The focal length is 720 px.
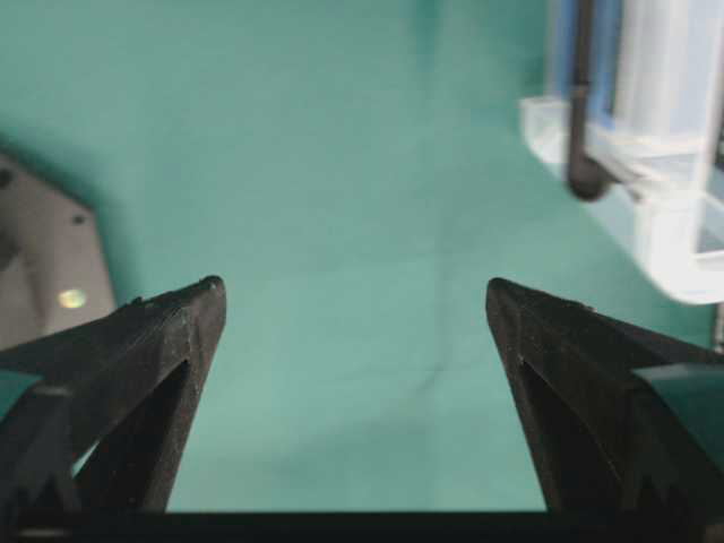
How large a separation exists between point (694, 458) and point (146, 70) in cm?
32.7

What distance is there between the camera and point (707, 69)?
8.61 inches

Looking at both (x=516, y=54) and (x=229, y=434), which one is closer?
(x=516, y=54)

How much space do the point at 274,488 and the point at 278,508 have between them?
20mm

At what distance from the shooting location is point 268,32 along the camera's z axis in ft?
1.162

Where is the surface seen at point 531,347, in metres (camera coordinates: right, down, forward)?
(0.034, 0.015, 0.135)

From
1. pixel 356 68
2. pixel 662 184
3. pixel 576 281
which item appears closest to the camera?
pixel 662 184

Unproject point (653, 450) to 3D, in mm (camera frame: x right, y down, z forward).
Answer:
(38, 23, 89)

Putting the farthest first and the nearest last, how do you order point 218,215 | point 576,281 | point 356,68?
point 576,281 → point 218,215 → point 356,68

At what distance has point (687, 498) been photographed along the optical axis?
8.7 cm

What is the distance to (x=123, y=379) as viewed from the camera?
0.110 metres

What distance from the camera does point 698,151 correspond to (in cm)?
23.1

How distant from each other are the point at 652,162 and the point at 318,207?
0.202 meters

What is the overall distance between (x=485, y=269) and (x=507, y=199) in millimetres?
45

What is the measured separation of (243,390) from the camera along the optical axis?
0.451 meters

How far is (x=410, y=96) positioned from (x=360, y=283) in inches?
4.44

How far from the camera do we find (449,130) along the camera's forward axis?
388mm

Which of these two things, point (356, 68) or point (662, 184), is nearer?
point (662, 184)

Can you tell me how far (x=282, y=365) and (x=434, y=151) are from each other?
16.2cm

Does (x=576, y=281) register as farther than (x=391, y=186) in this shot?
Yes

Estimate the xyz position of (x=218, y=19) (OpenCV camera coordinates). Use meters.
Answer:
(-0.064, -0.120, 0.349)

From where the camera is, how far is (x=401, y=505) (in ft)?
1.682

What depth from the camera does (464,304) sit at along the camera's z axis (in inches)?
17.33
